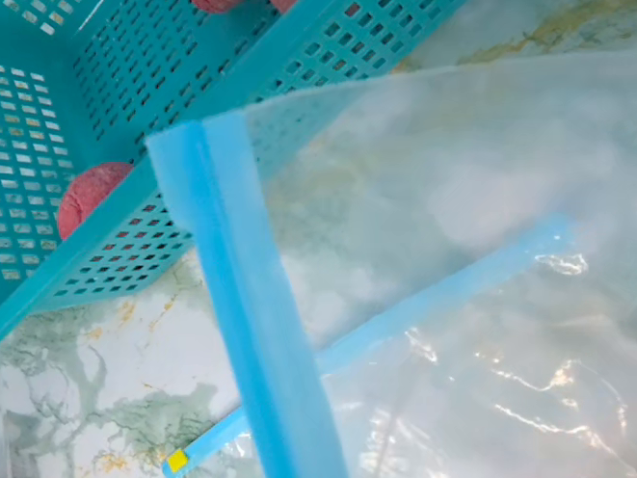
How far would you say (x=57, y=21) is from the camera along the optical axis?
0.48 m

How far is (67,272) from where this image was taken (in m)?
0.29

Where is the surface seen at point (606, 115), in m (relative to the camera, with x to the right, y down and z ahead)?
(0.119, -0.045, 0.284)

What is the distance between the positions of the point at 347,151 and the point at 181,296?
0.426ft

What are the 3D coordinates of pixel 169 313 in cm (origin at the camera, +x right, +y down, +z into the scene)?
(-9.0, 4.4, 39.0)

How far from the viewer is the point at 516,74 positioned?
1.011ft

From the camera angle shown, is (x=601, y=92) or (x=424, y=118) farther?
(x=424, y=118)

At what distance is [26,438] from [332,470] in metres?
0.42

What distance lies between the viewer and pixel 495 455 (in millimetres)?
267

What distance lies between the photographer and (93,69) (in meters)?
0.47

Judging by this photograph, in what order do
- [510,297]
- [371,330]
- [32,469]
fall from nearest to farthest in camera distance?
1. [510,297]
2. [371,330]
3. [32,469]

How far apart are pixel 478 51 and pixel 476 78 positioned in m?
0.01

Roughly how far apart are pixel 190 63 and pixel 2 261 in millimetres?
162

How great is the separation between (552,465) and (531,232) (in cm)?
9.3

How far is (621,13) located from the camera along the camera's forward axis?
0.955 feet

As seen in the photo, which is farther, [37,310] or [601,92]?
[37,310]

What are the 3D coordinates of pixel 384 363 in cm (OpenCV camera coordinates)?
(3.2, 5.6, 30.3)

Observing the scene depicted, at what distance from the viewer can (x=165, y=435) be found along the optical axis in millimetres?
374

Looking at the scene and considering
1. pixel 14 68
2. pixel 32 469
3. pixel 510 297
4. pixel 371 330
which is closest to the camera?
pixel 510 297

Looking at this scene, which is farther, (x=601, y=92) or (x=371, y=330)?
(x=371, y=330)

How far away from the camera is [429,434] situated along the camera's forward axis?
283 millimetres

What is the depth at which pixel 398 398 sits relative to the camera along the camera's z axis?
295 millimetres

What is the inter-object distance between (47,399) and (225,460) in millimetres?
167
